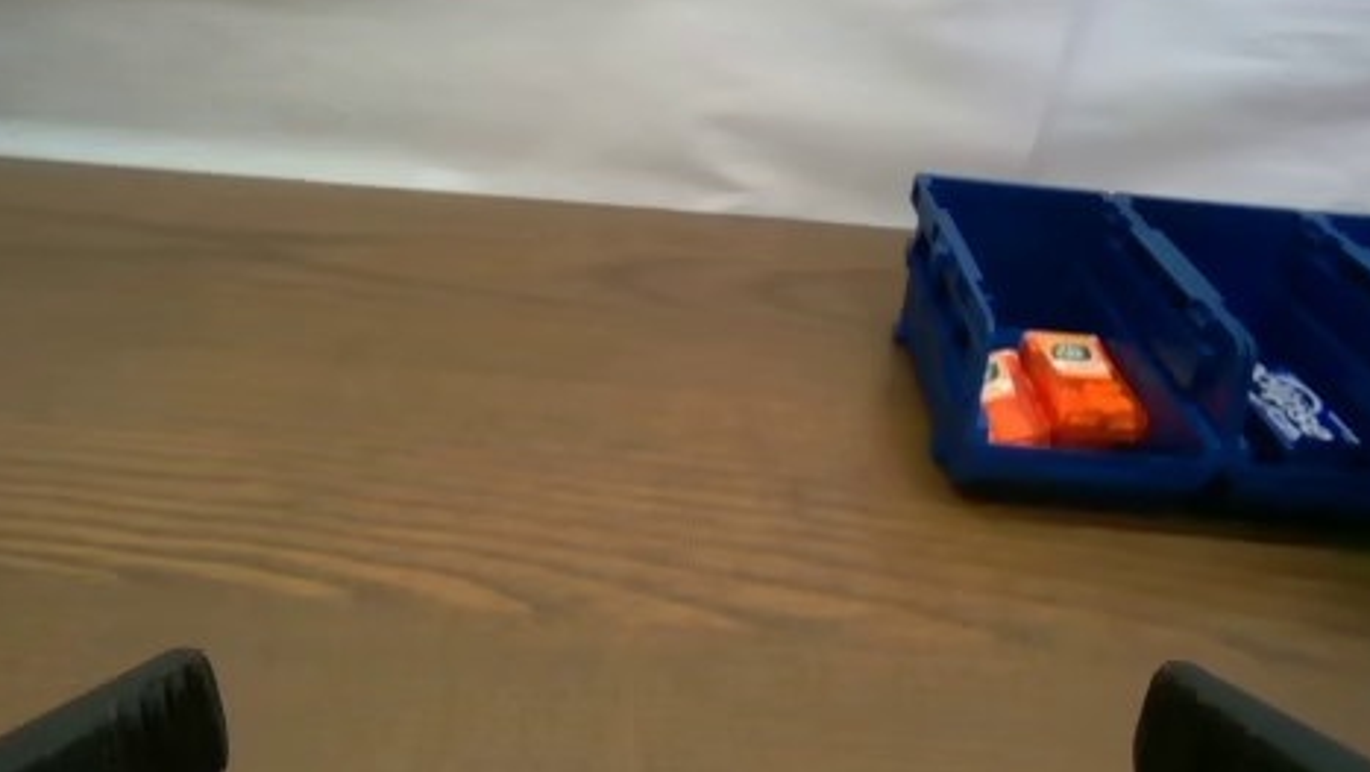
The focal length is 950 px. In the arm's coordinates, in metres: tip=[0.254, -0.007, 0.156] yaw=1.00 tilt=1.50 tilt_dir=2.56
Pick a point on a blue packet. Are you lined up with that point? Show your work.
Blue packet: pixel (1292, 403)
Spot straight below the gripper: below the picture
Offset right in the picture ≈ 0.273 m
Offset up in the picture ≈ 0.302 m
Picture right, in the arm's axes = (cos(yaw), sin(yaw)) = (cos(1.00), sin(1.00)) = (0.540, 0.841)
Picture up, in the arm's axes = (-sin(yaw), cos(yaw)) = (-0.841, 0.540)
Move = offset right × picture right + offset up × picture up = 0.273 × (0.540, 0.841) + 0.302 × (-0.841, 0.540) = (-0.107, 0.393) m
Target = tip + move = (0.254, -0.007) + (-0.107, 0.393) = (0.147, 0.386) m
Length of the move = √((-0.107)² + 0.393²) = 0.407 m
Lined up (within 0.02 m)? 0.407 ≥ 0.02, so no
